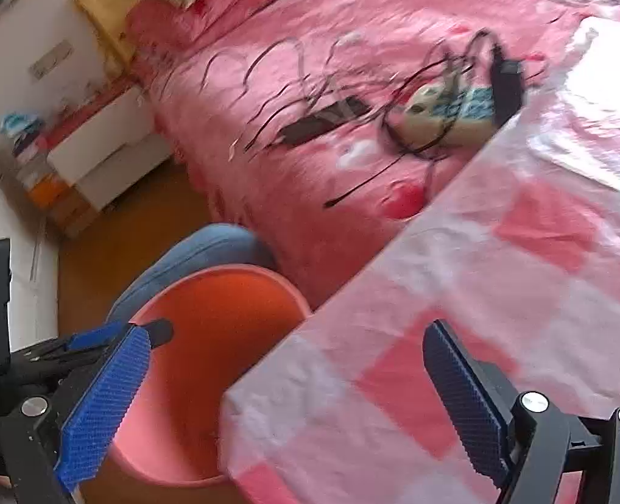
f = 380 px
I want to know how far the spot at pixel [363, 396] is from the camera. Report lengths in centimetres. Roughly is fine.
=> 17
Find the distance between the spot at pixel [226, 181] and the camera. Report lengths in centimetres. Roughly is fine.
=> 66
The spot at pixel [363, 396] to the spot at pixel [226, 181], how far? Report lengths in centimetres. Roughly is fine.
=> 56
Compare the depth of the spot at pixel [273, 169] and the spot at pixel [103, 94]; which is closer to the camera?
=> spot at pixel [273, 169]
